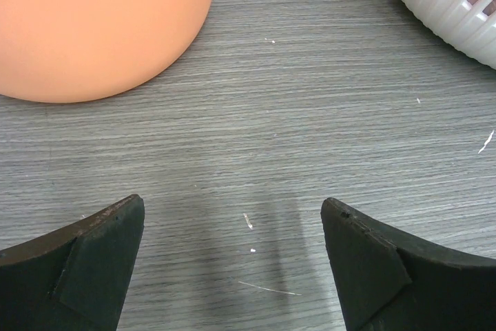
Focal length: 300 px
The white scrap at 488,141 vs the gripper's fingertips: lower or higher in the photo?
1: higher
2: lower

1

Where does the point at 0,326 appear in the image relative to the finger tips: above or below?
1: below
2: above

1

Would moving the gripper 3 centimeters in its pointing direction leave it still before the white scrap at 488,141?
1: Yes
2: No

1

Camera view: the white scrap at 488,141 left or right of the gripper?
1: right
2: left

1

